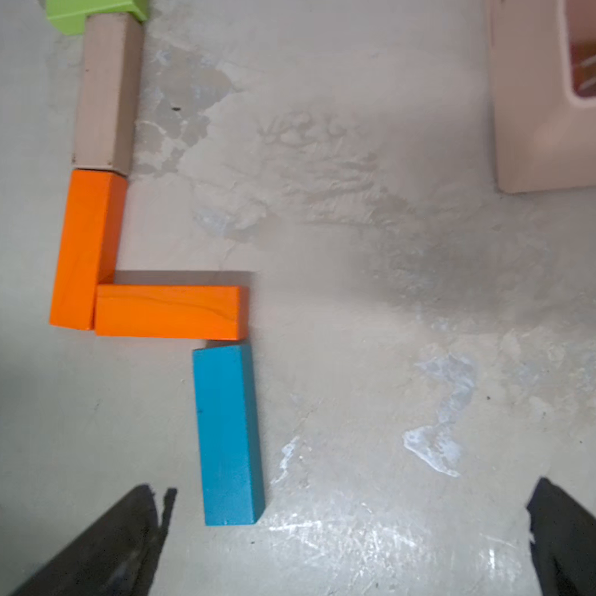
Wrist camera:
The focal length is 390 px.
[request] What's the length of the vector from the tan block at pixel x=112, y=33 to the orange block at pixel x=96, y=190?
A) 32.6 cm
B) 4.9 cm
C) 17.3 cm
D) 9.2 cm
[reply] D) 9.2 cm
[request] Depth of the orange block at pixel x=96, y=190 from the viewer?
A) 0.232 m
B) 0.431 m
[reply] A) 0.232 m
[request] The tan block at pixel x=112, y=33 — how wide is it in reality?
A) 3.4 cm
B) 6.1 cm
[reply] A) 3.4 cm
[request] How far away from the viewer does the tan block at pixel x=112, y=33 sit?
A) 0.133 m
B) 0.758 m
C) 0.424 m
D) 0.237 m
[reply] D) 0.237 m
